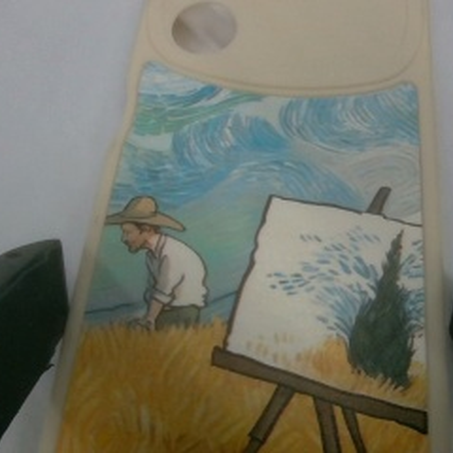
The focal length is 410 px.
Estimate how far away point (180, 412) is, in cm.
8.6
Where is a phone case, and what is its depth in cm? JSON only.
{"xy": [255, 333], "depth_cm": 9.0}
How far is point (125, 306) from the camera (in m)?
0.094
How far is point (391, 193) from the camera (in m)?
0.102
